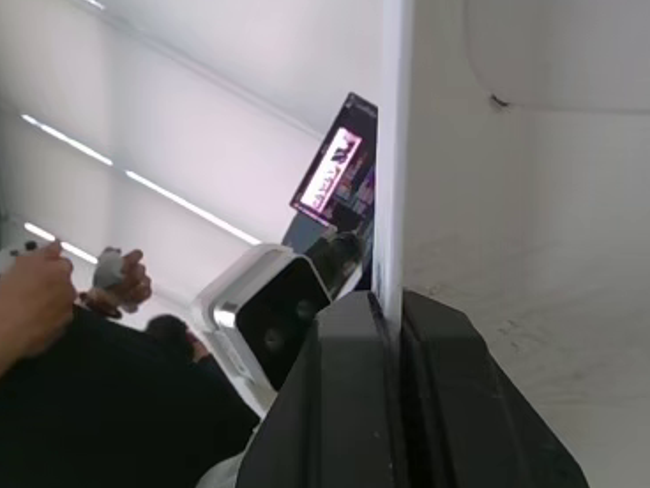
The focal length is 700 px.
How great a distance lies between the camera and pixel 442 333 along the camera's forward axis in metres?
0.080

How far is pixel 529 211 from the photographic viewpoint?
12.0 centimetres

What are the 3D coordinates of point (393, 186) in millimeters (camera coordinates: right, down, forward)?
(9, -7, 89)

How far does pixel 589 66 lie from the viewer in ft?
0.396

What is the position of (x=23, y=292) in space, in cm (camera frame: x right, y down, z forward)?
(-34.2, 5.5, 78.4)

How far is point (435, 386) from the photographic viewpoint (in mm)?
72

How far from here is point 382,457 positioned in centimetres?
6.5

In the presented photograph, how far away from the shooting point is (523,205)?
0.394 feet

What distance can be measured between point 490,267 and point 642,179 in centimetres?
3.1

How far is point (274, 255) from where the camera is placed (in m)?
0.267

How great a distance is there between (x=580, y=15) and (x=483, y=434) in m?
0.083

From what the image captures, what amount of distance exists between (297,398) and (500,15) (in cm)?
7.7

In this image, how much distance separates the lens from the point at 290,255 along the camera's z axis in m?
0.265

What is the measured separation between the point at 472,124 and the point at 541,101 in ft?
0.044

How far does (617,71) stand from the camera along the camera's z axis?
0.398ft

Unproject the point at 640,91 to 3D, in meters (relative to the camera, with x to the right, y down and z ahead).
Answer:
(0.055, -0.027, 0.122)
